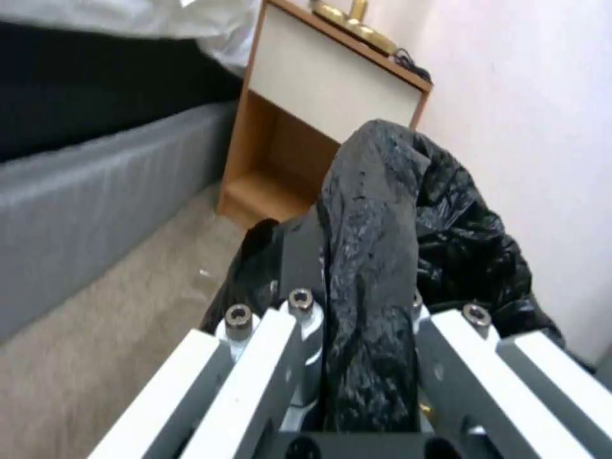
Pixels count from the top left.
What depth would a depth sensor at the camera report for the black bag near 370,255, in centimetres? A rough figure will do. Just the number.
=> 10
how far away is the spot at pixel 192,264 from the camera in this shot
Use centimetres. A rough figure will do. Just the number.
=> 69
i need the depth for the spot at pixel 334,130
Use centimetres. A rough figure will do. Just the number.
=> 72
